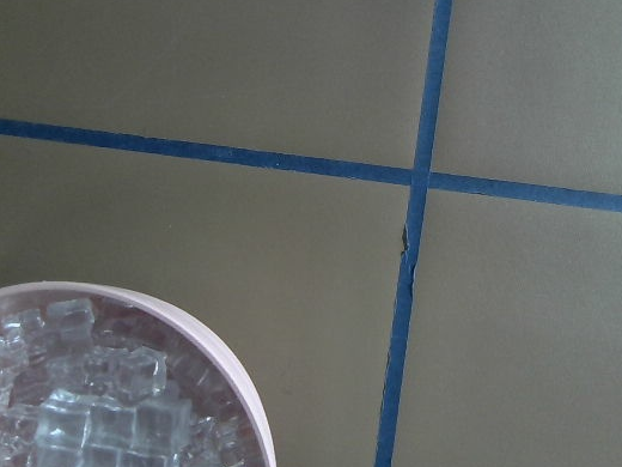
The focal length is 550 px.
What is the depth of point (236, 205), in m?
0.34
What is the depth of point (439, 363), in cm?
33.6
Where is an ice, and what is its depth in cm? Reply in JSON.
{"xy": [140, 378], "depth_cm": 29.0}
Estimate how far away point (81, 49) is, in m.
0.35
